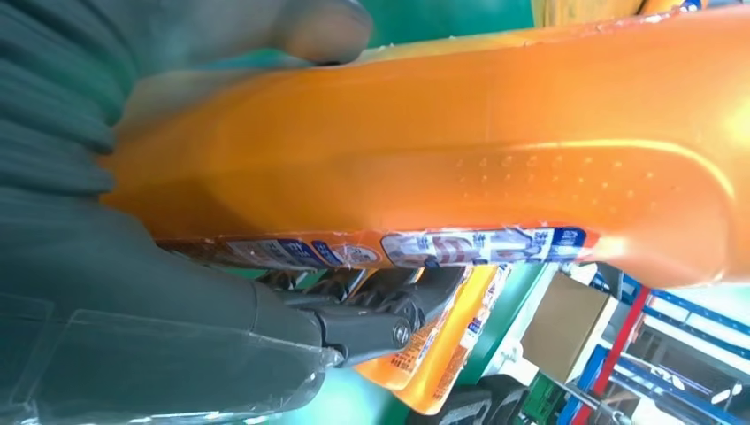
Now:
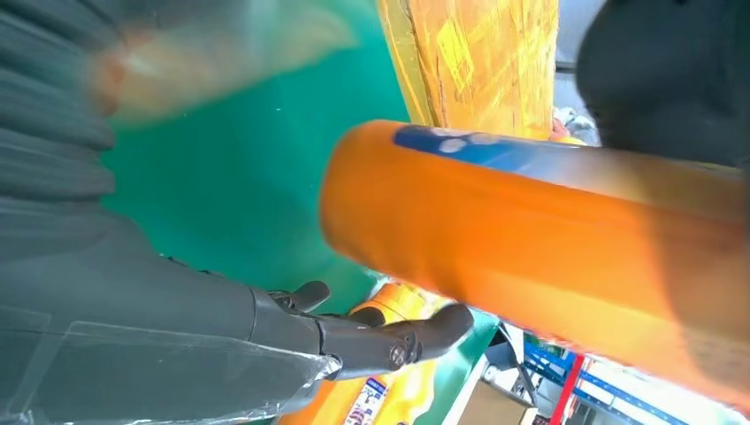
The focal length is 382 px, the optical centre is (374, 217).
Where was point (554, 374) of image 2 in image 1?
[622, 293]
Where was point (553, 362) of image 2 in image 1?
[623, 280]
